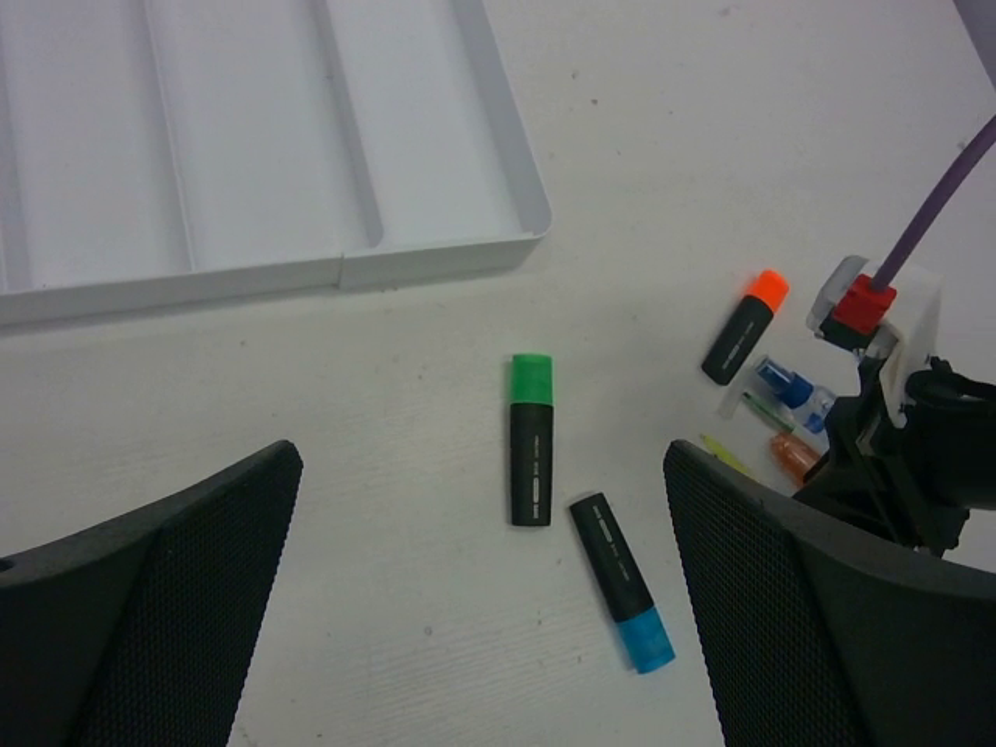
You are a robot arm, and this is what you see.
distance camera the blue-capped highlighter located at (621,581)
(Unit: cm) 35.7 cm
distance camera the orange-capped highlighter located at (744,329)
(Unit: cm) 44.1 cm
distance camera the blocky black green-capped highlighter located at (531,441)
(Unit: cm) 36.3 cm
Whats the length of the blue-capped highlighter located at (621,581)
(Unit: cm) 10.7 cm
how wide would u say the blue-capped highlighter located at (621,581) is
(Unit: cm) 2.6 cm
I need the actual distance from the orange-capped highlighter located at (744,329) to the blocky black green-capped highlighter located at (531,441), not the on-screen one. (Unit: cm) 19.1 cm
